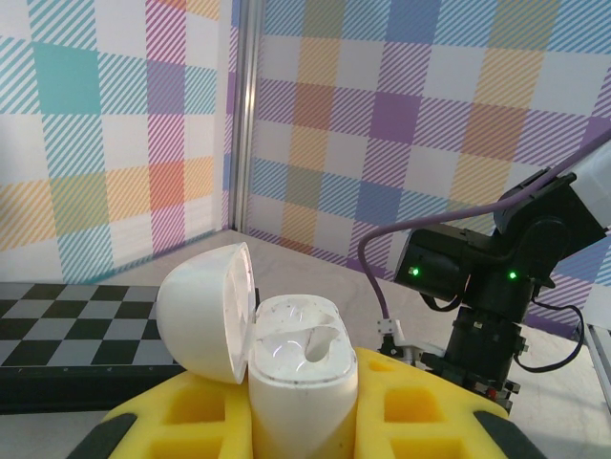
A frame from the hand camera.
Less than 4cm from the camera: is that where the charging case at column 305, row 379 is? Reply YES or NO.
NO.
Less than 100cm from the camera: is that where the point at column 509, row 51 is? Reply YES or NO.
YES.
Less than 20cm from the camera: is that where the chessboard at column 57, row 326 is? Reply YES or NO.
NO.
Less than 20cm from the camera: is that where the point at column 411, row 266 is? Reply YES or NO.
NO.
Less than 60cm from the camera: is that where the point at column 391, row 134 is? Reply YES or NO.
NO.
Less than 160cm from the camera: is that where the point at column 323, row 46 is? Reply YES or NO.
YES.
